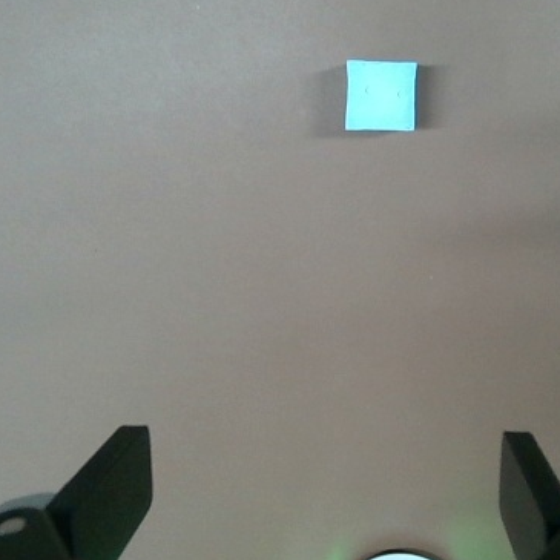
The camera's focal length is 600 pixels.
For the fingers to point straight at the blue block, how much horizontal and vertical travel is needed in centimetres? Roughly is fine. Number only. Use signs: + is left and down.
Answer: (-2, -17)
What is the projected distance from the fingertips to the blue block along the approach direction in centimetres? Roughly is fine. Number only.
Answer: 36
